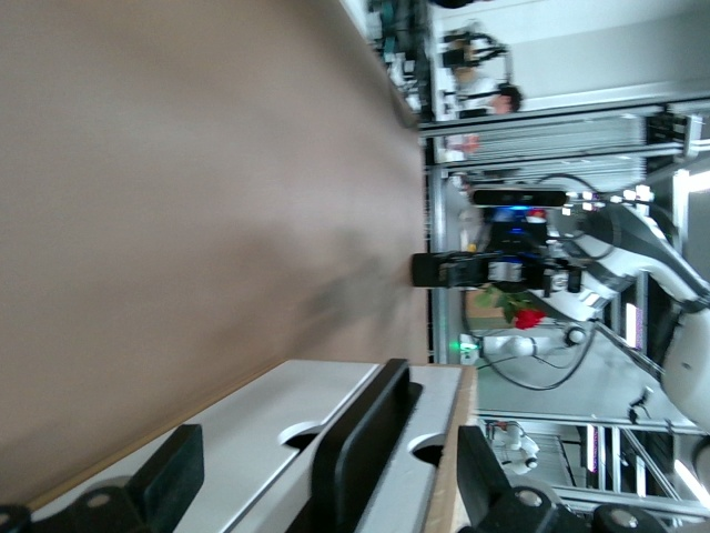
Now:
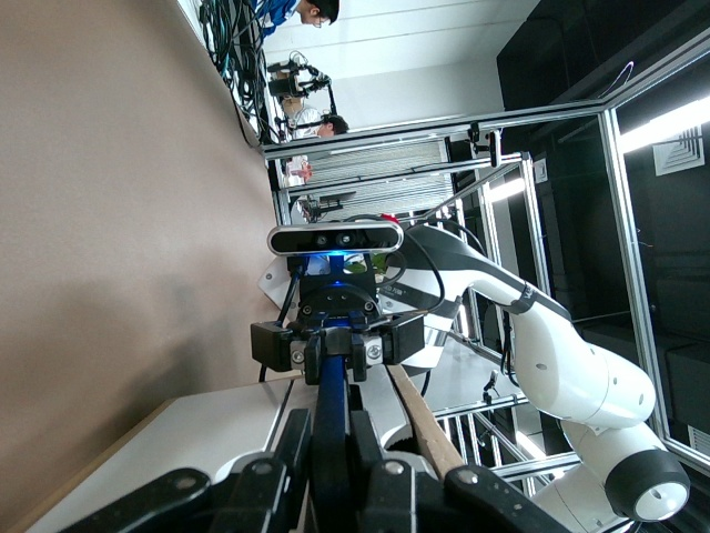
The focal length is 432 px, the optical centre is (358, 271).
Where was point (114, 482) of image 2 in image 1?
[224, 417]
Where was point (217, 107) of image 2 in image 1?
[371, 94]
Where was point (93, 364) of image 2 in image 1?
[229, 325]
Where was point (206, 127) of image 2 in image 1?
[358, 116]
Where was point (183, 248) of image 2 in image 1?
[318, 231]
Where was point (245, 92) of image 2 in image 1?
[407, 72]
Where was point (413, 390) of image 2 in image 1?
[468, 402]
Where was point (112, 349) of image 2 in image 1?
[245, 314]
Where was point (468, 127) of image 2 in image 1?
[658, 109]
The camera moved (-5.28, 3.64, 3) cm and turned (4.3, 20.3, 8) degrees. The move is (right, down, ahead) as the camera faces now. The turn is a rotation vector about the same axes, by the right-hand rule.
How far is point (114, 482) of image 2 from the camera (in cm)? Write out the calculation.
Same point in image 1: (224, 417)
Lens distortion: small
With the camera's turn undone = (224, 417) rotated by (-4.3, -20.3, -8) degrees = (50, 521)
Disparity in x = 50 - 114 = -64 px
Pixels from centre = 50 - 358 = -308 px
Depth = (focal length · move right - pixels from centre · move ahead) / disparity = (432 · (-5.28) - (-308) · 3) / (-64) = (-2280.96 - (-924)) / (-64) = -1356.96 / (-64) = 21.2 cm
